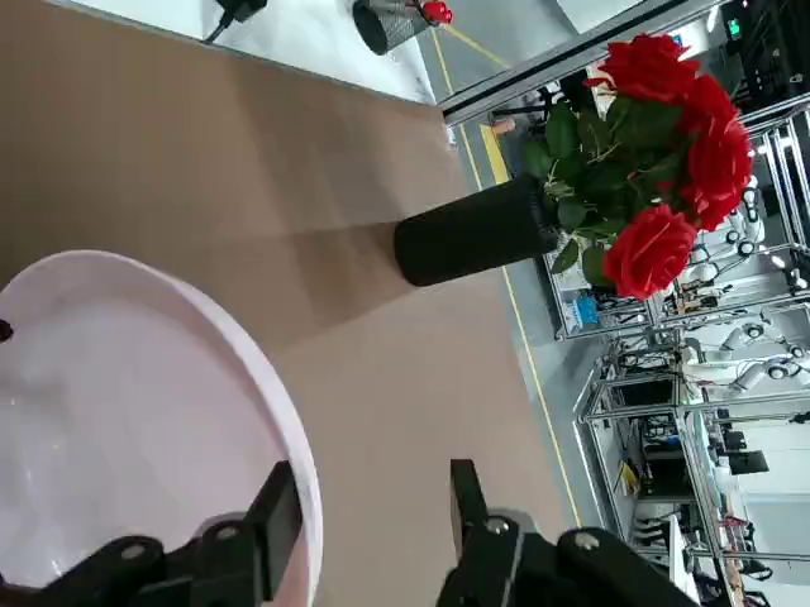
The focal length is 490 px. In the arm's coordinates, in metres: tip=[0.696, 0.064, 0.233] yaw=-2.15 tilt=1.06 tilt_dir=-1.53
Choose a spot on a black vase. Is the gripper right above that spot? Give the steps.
Black vase: at (499, 226)
Going straight down, the gripper lands at: (64, 496)
Offset right in the picture ≈ 0.321 m
Offset up in the picture ≈ 0.293 m
Picture right, in the arm's axes = (cos(yaw), sin(yaw)) = (cos(-2.15), sin(-2.15)) = (-0.547, -0.837)
Picture up, in the arm's axes = (-sin(yaw), cos(yaw)) = (0.837, -0.547)
Move = offset right · picture right + offset up · picture up = 0.321 · (-0.547, -0.837) + 0.293 · (0.837, -0.547) = (0.070, -0.429) m
New position = tip + move = (0.696, 0.064) + (0.070, -0.429) = (0.766, -0.365) m
Length of the move = √(0.070² + (-0.429)²) = 0.435 m
Lined up (within 0.02 m)? 0.435 ≥ 0.02, so no
